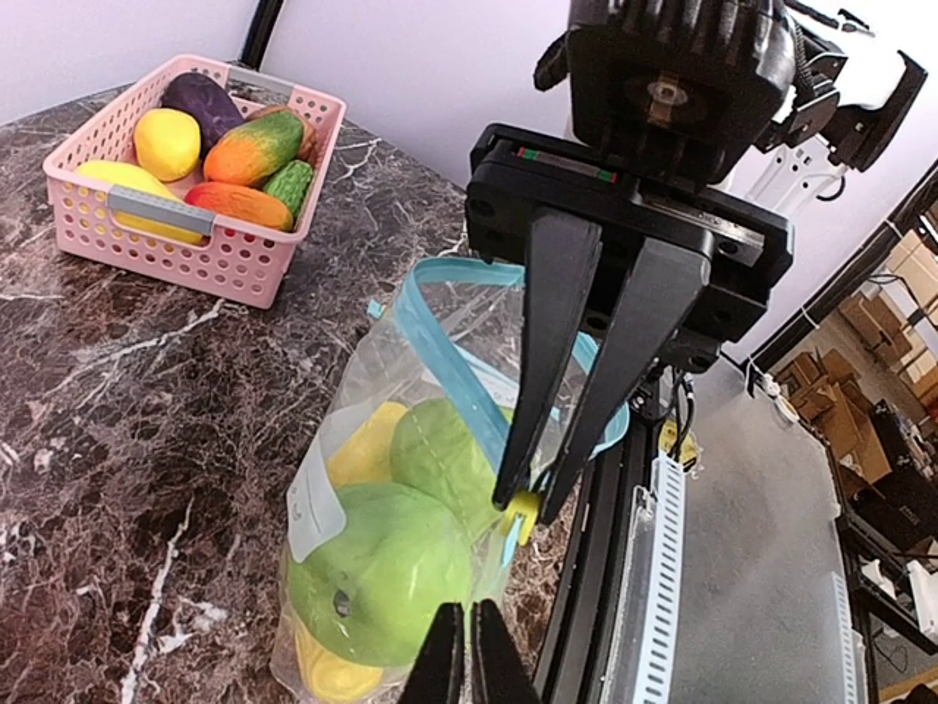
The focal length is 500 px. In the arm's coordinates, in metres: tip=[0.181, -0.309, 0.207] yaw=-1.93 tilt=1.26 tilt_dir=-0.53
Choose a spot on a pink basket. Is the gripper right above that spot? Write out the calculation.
Pink basket: pixel (239, 263)
Spot straight below the gripper: (322, 685)
Offset right in the picture ~ -0.104 m
Offset up in the picture ~ 0.259 m
Picture right, in the arm's axes = (cos(yaw), sin(yaw)) = (cos(-1.93), sin(-1.93)) = (-0.352, -0.936)
Picture up, in the arm's axes = (-sin(yaw), cos(yaw)) = (0.936, -0.352)
Move = offset right * picture right + offset up * picture up = -0.104 * (-0.352, -0.936) + 0.259 * (0.936, -0.352) = (0.279, 0.006) m
Target = tip + move = (0.181, -0.309) + (0.279, 0.006) = (0.460, -0.303) m
Distance to move = sqrt(0.279**2 + 0.006**2) = 0.279 m
Lined up (within 0.02 m)? 0.279 >= 0.02, so no
